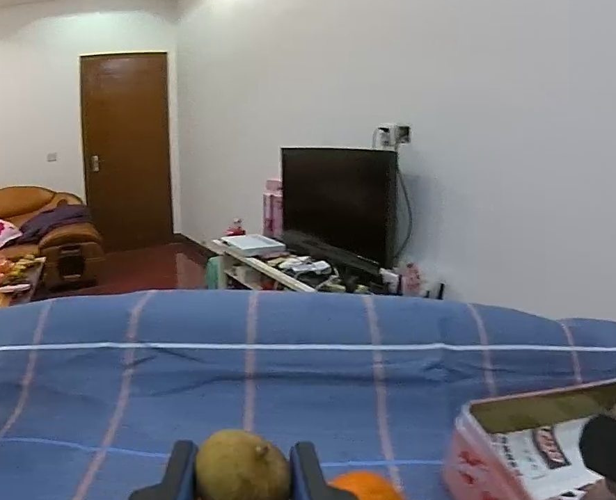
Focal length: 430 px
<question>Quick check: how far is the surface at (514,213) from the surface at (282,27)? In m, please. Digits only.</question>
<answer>1.788</answer>
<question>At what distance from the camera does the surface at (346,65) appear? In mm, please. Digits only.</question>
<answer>1918</answer>
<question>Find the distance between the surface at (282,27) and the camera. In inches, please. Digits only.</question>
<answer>92.0</answer>
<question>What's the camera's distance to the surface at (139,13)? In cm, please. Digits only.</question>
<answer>375.1</answer>
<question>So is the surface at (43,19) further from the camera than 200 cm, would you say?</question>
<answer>Yep.</answer>
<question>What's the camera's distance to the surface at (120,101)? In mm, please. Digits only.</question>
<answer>3819</answer>
